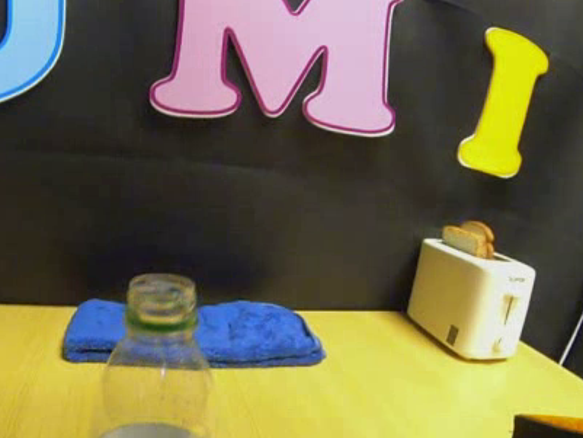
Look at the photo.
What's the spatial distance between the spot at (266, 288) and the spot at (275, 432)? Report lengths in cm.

~31.5 centimetres

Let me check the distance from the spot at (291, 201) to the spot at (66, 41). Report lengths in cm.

roughly 38.6 centimetres

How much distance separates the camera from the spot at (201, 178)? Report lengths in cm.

It's about 61.0 centimetres away.

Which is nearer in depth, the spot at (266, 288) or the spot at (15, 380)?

The spot at (15, 380) is the nearer one.

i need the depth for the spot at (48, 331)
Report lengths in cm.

Approximately 53.4 centimetres.

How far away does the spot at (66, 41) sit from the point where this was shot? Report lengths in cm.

Roughly 48.6 centimetres from the viewpoint.

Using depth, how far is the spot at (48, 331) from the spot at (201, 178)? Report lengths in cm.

Roughly 31.3 centimetres.

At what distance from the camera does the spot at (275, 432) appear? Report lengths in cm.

Around 41.5 centimetres.

